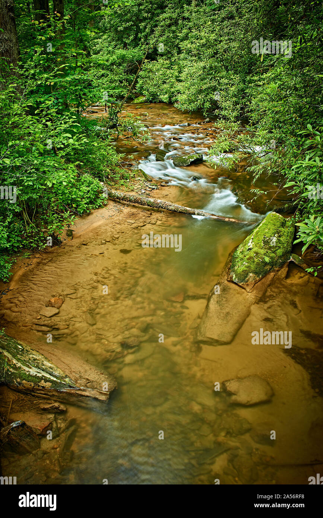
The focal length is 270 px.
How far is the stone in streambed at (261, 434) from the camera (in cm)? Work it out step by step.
Endpoints: (249, 433), (274, 434)
True size ~ 32.1 cm
Size in pixels = sqrt((274 - 249)**2 + (434 - 433)**2) = 25 px
Distance = focal length * true size / size in pixels = 270 * 32.1 / 25 = 346.7 cm
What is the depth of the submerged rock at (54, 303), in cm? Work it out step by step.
Endpoints: (47, 302), (63, 302)
True size ~ 29.5 cm
Size in pixels = 63 - 47 = 16 px
Distance = focal length * true size / size in pixels = 270 * 29.5 / 16 = 497.8 cm
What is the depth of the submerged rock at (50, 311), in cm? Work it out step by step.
Endpoints: (39, 312), (58, 312)
True size ~ 34.6 cm
Size in pixels = 58 - 39 = 19 px
Distance = focal length * true size / size in pixels = 270 * 34.6 / 19 = 491.7 cm
